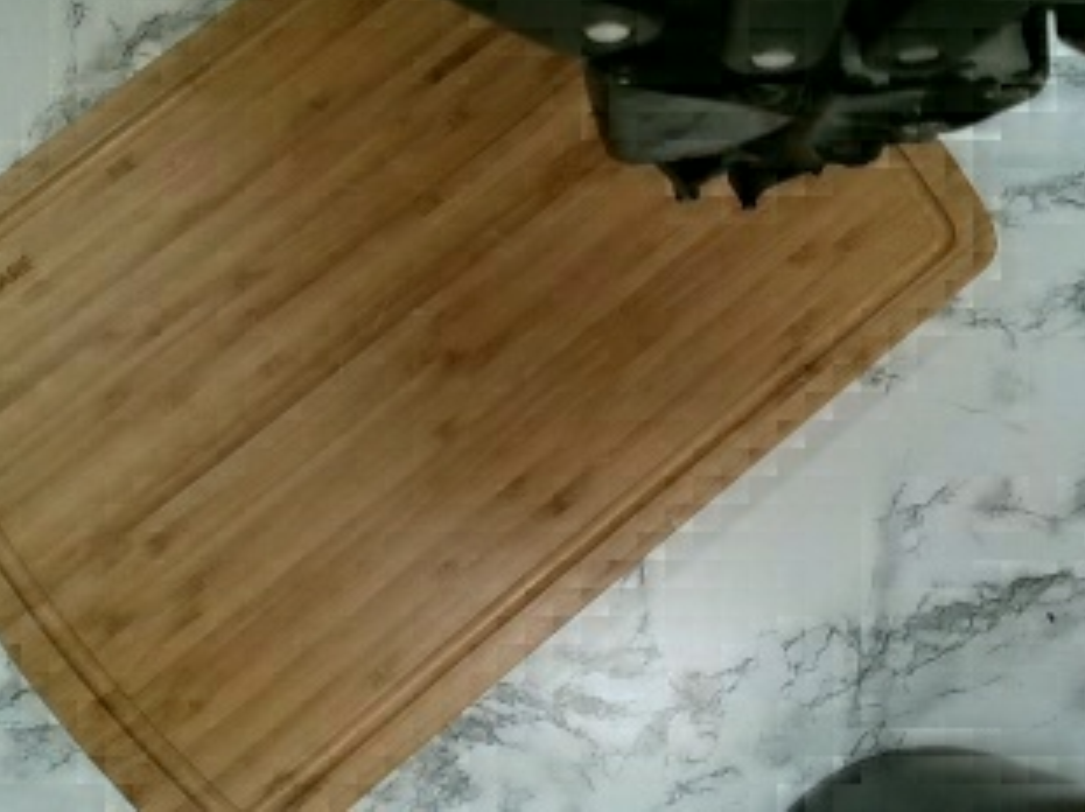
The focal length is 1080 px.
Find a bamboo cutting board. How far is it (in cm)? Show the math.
Location: (383, 393)
Endpoints: (177, 46), (619, 576)
Size in pixels = sqrt((619 - 177)^2 + (576 - 46)^2) = 690 px
Physical size ≈ 29.6 cm
Distance = focal length * physical size / size in pixels = 1080 * 29.6 / 690 = 46.3 cm
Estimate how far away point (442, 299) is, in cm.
44.4
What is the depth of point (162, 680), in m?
0.421
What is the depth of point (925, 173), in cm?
44.6
